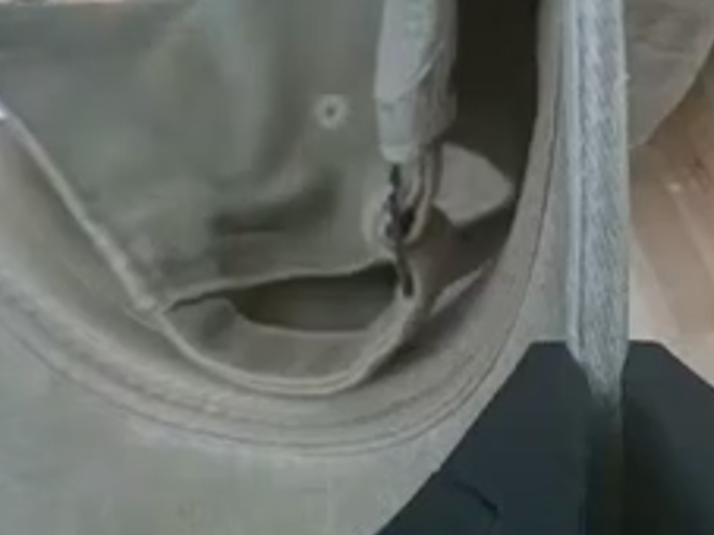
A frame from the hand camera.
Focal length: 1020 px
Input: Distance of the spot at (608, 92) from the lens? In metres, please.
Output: 0.108
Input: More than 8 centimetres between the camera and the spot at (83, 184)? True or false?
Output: true
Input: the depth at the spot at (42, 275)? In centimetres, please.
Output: 19.6
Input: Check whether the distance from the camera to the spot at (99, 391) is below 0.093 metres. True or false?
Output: false
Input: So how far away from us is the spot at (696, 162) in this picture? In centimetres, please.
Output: 29.3
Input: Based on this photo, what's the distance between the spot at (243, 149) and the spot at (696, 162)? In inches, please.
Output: 5.9
